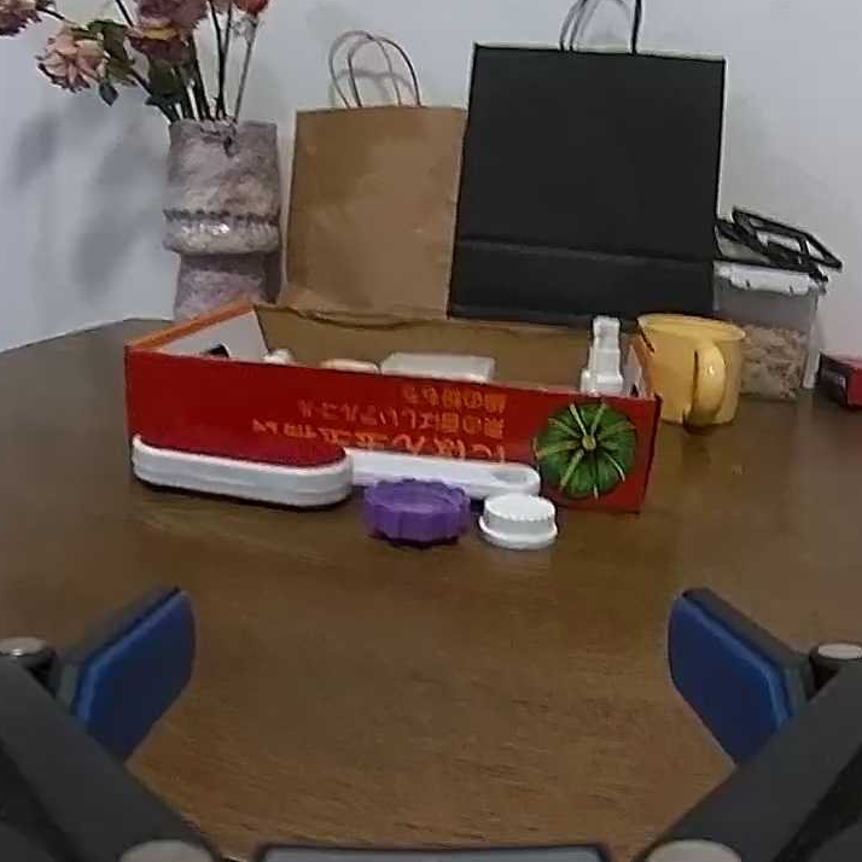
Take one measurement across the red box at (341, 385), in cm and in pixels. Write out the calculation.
Actual span ≈ 32.9 cm
Edges: (124, 354), (657, 430)
Apparent span = √((657 − 124)² + (430 − 354)²) = 538 px
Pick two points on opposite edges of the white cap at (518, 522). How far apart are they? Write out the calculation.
Actual span ≈ 4.0 cm
Edges: (479, 522), (555, 522)
Apparent span = 555 − 479 = 76 px
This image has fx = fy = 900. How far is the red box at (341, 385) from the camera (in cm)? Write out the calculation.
Depth = focal length × actual span / apparent span = 900 × 32.9 / 538 = 55.0 cm
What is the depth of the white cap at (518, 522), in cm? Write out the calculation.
Depth = focal length × actual span / apparent span = 900 × 4.0 / 76 = 47.4 cm
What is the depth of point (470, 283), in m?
0.898
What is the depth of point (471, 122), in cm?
87.0
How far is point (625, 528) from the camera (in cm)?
50.1
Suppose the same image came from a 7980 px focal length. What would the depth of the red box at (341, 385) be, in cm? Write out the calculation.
Depth = focal length × actual span / apparent span = 7980 × 32.9 / 538 = 488.0 cm
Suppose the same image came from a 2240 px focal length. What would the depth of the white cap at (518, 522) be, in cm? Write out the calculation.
Depth = focal length × actual span / apparent span = 2240 × 4.0 / 76 = 117.9 cm
